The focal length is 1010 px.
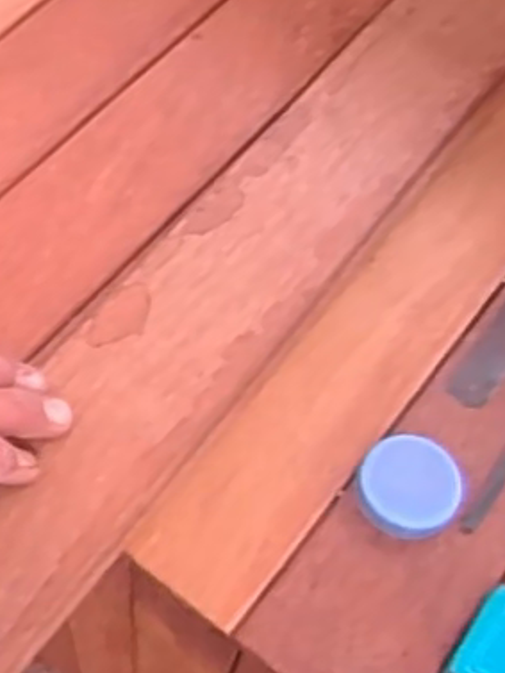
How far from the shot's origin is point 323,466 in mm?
403

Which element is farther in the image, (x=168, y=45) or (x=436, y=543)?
(x=168, y=45)

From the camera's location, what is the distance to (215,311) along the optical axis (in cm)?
40.5

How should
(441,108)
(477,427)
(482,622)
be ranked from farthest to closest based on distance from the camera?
(441,108), (477,427), (482,622)

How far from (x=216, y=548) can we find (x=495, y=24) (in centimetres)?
29.0

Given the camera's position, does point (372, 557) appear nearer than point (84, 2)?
Yes

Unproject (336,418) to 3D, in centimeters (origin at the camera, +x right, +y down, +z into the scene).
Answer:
(3.4, 3.4, 41.4)

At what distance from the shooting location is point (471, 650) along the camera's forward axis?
0.360m

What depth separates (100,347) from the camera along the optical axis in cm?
39.1

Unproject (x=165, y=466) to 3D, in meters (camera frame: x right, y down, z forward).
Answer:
(-0.032, 0.048, 0.369)

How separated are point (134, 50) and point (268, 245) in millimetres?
144

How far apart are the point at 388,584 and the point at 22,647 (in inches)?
5.41

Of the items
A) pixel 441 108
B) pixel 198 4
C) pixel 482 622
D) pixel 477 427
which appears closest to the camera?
pixel 482 622

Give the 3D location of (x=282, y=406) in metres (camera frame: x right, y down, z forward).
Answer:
(0.012, 0.029, 0.416)

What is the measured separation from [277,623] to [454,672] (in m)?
0.064

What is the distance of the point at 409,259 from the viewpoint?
452 mm

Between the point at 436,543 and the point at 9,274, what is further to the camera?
the point at 9,274

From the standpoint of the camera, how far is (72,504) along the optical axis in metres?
0.359

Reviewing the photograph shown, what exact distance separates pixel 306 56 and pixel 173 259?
0.517ft

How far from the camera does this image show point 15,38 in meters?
0.493

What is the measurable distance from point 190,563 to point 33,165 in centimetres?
20.1

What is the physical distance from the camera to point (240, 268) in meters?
0.416

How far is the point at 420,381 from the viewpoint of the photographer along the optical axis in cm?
42.5
